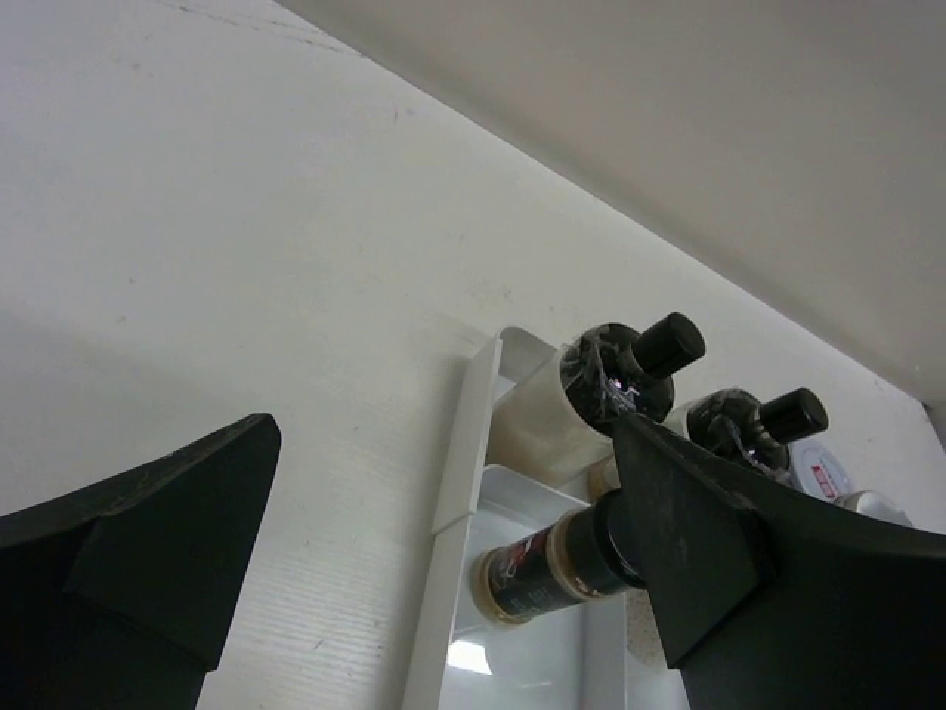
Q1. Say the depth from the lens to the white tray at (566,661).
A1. 12.1 inches

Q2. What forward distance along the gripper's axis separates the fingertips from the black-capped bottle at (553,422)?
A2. 3.2 inches

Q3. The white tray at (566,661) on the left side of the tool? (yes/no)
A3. no

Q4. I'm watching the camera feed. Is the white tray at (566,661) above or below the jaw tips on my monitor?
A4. below

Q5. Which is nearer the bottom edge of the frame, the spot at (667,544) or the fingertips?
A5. the spot at (667,544)

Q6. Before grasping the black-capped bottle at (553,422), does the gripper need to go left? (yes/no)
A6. no

